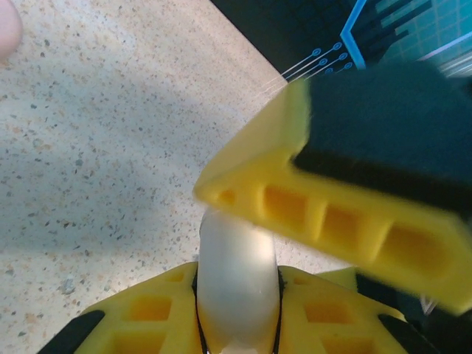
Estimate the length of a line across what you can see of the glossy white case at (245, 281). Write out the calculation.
Actual span ≈ 2.0 cm
Endpoints: (197, 281), (279, 281)
Span in pixels = 279 - 197 = 82 px
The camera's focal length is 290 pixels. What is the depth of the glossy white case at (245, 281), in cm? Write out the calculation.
Distance from the camera = focal length · actual span / span in pixels = 290 · 2.0 / 82 = 7.1 cm
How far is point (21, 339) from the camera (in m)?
0.121
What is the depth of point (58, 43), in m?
0.192
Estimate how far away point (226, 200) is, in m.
0.068
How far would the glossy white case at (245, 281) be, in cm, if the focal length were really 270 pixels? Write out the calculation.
Distance from the camera = focal length · actual span / span in pixels = 270 · 2.0 / 82 = 6.6 cm
